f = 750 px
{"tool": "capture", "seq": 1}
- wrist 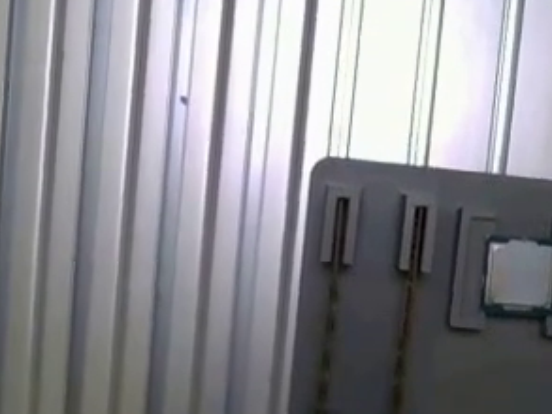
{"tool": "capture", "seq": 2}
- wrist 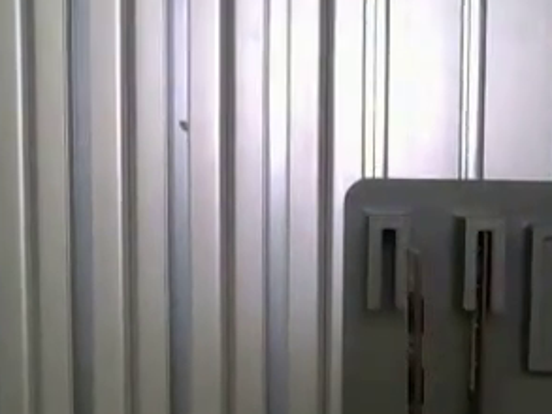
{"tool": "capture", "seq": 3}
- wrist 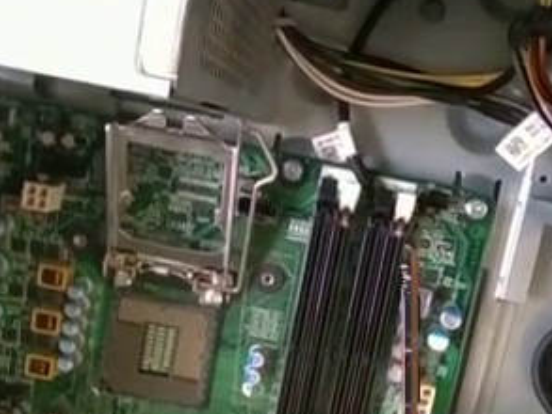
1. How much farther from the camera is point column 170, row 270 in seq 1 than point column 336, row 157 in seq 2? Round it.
7 cm.
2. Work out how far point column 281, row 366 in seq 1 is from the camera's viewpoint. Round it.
37 cm.
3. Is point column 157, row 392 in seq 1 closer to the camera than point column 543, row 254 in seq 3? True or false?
False.
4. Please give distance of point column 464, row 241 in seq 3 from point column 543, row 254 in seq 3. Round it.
4 cm.
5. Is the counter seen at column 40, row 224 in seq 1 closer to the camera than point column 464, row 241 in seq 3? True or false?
False.
